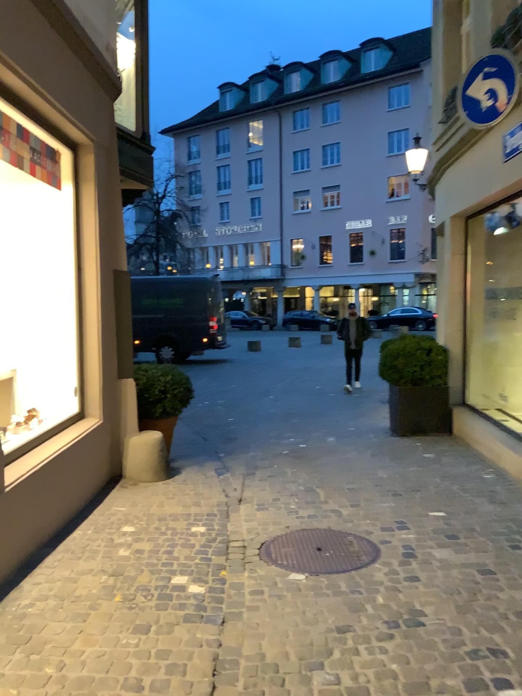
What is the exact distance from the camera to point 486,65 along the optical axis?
4234 millimetres

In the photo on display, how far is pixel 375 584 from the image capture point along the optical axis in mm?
3000

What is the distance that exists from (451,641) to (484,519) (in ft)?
5.27

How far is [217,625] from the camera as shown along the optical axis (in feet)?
8.68

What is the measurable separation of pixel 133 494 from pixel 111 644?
2.18m

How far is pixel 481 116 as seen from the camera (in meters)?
4.32

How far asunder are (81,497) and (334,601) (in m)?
2.25

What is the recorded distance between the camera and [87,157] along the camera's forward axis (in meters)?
4.82

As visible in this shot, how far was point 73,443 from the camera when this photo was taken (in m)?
4.14

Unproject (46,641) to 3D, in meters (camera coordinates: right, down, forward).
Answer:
(-0.92, 1.29, 2.49)

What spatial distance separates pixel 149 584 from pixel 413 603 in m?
1.35

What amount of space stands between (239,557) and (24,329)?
2.62 m

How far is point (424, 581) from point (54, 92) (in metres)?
3.71

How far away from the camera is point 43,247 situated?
492cm

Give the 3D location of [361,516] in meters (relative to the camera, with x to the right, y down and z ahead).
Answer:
(0.72, 1.24, 4.07)

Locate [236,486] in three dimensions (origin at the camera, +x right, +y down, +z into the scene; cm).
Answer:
(-20, 123, 487)

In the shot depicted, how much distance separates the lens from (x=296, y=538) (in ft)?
12.2

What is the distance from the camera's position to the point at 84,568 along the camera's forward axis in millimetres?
3227
